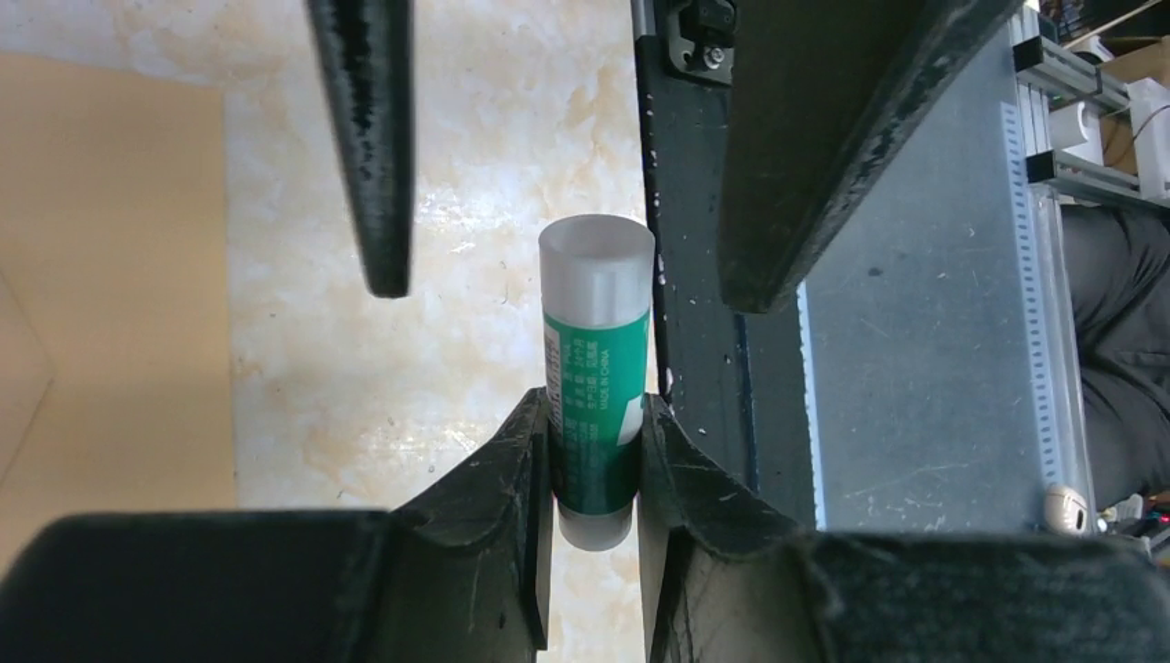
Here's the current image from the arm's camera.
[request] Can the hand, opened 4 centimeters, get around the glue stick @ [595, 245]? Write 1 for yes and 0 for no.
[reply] 1
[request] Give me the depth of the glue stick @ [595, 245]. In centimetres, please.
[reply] 9.8
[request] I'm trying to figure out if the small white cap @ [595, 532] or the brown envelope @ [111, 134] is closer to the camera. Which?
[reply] small white cap
